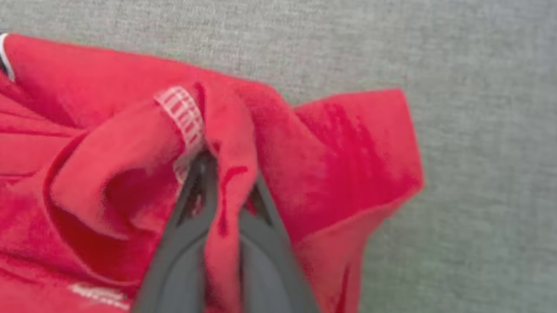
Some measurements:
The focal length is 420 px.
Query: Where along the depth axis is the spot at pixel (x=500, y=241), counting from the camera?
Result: 124 mm
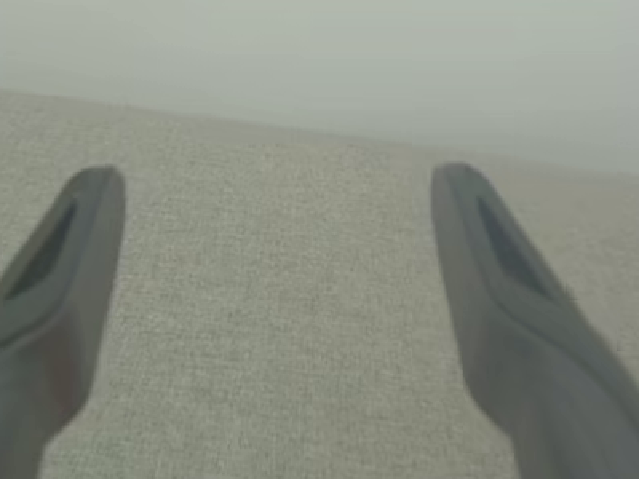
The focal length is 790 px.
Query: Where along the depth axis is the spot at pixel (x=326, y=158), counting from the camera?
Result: 461 mm
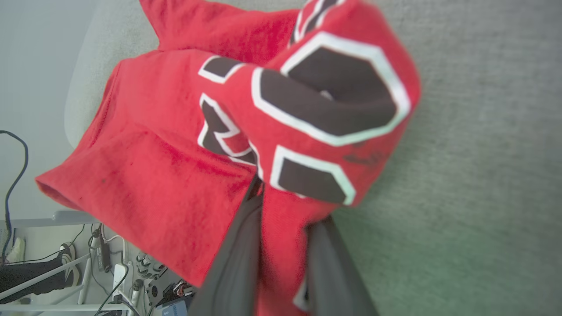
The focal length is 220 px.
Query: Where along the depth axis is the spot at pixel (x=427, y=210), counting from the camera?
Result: 89 mm
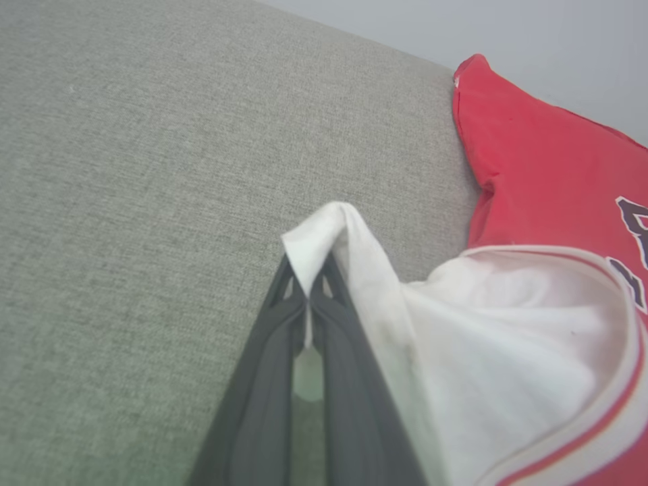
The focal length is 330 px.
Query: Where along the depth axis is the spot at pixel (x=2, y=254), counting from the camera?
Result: 109 mm
